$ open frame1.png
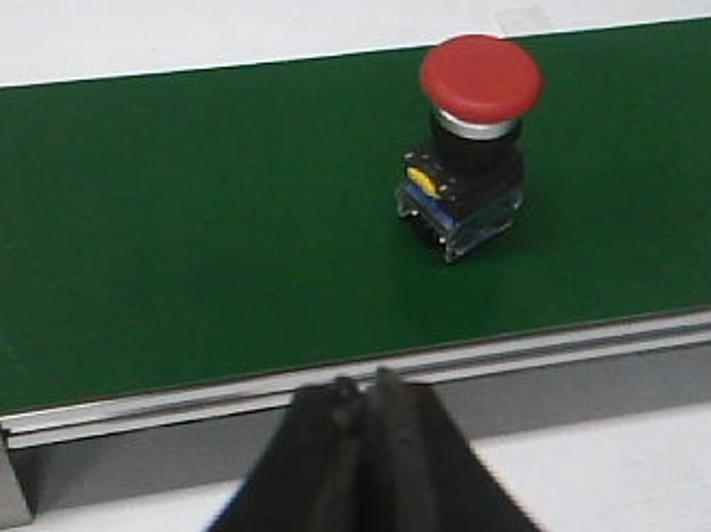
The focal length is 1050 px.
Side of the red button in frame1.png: right.
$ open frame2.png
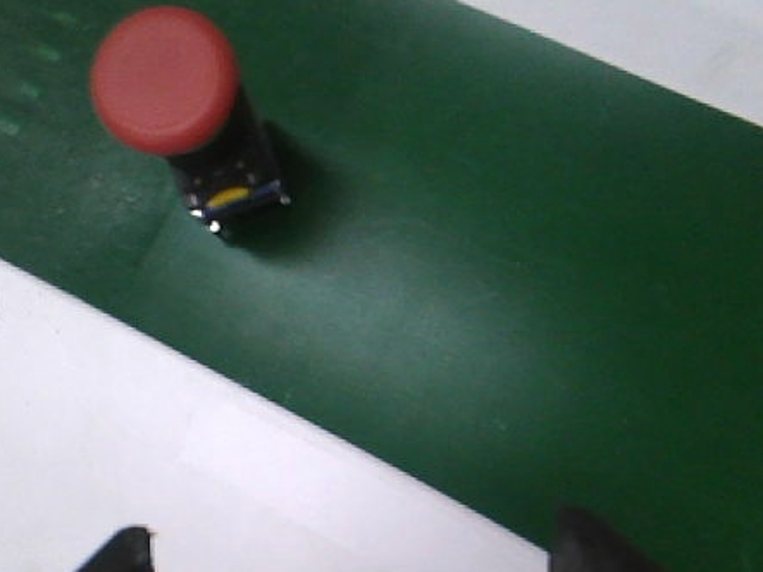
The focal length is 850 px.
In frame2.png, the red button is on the left.
